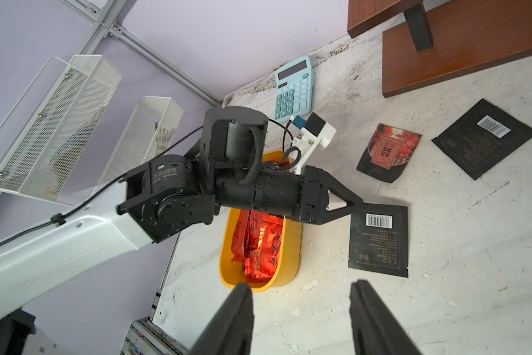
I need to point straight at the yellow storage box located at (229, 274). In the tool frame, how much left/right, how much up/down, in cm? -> left 13.6, down 29.7
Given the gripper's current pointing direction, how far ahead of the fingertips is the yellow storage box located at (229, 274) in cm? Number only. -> 24.9
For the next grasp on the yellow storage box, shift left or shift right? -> left
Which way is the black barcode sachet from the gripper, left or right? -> right
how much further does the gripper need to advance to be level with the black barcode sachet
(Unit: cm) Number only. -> 20.4
